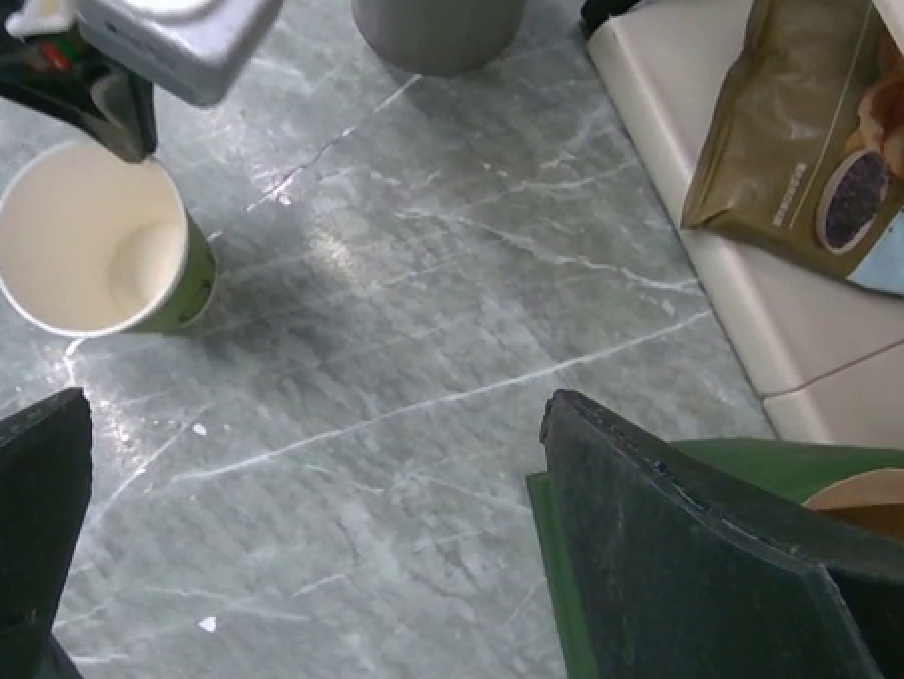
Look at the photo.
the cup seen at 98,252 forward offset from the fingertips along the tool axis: 21 cm
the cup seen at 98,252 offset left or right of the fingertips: left by 13 cm
